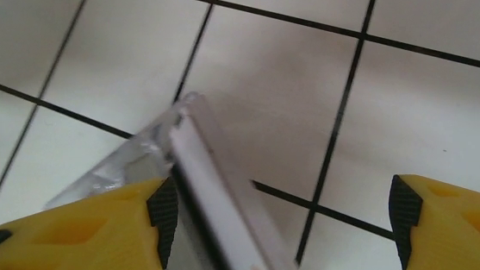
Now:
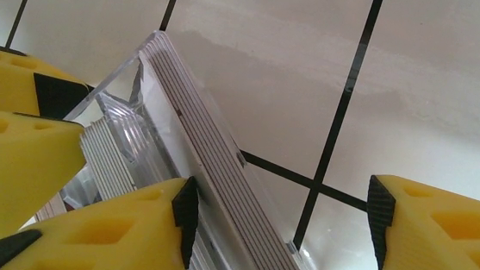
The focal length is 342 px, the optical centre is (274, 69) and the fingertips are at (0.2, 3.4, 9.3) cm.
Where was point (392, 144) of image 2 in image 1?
[372, 171]
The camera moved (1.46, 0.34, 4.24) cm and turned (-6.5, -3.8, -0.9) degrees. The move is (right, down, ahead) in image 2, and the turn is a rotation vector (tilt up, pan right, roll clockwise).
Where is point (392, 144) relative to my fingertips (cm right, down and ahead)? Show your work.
Same point in image 1: (372, 171)
Lens distortion: small, but the point shifts too little to triangulate reliably
Depth by eye ≈ 14.2 cm
Right of the camera = (x - centre x) * depth / focal length = (392 - 274) * 14.2 / 342 = 4.9 cm
Down from the camera = (y - centre y) * depth / focal length = (144 - 69) * 14.2 / 342 = 3.1 cm
Offset = (right, down, depth) - fingertips = (4.9, 3.1, 14.2) - (0.2, 3.4, 9.3) = (4.7, -0.3, 4.9) cm
Between the fingers? no
